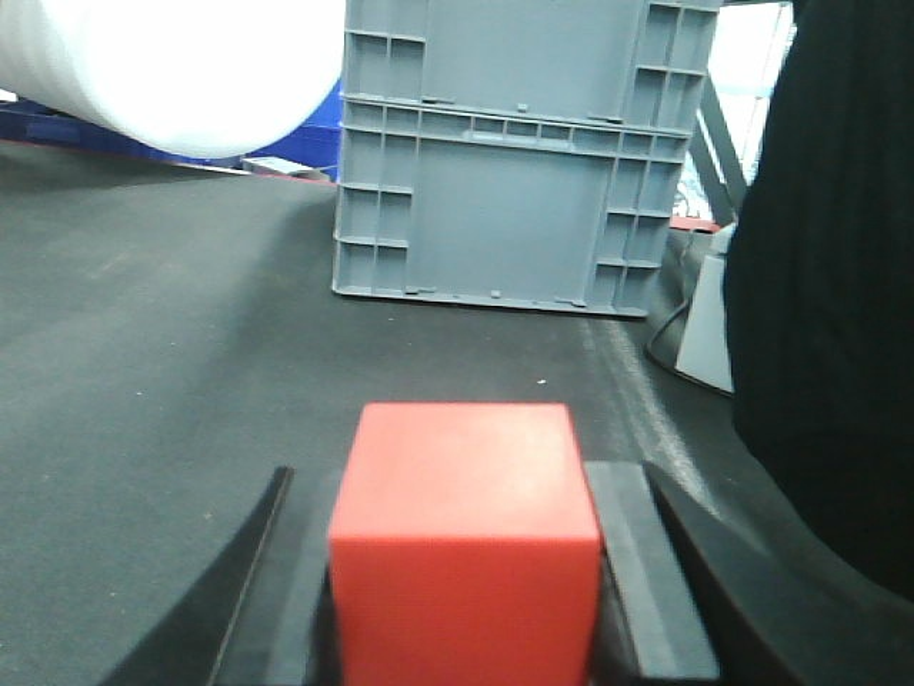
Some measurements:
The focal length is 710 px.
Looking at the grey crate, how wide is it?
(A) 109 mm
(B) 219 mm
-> (B)
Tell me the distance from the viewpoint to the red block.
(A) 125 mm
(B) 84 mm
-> (B)
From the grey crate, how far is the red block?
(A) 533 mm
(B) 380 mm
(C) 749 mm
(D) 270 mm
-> (C)
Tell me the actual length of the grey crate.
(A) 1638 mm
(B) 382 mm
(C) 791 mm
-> (B)
